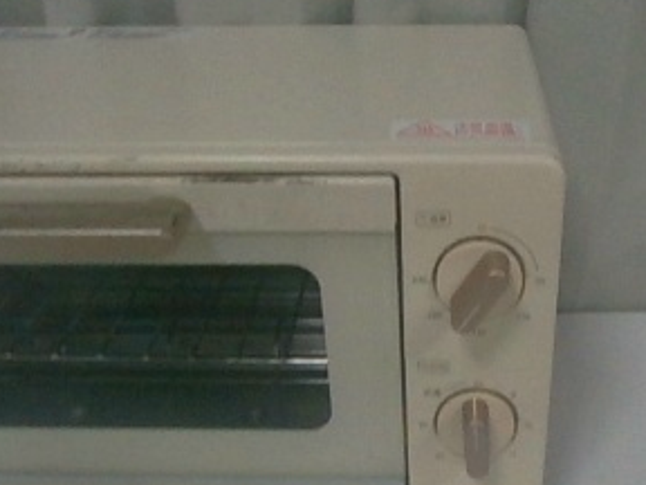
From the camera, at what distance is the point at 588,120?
48.6 centimetres

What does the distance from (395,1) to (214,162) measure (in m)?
0.190

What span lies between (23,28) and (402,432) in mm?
308

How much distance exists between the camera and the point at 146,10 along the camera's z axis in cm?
49.9

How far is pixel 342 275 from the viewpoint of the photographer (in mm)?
325

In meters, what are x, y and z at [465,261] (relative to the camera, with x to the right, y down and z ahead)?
(0.050, 0.007, 0.309)

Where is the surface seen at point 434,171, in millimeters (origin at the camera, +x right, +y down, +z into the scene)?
(38, -24, 306)

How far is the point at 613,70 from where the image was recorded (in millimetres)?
470

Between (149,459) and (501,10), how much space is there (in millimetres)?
286

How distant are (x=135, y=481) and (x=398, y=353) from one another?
0.495 feet

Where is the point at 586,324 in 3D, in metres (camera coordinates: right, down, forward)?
(0.170, 0.053, 0.560)

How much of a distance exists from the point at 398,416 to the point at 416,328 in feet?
0.159

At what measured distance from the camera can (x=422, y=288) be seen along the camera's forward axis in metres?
0.316

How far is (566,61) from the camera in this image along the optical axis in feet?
1.538

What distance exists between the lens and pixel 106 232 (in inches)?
12.29

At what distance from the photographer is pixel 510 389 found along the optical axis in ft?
1.091

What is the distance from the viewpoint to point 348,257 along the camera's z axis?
31.9 cm

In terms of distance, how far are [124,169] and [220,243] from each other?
4.4 cm
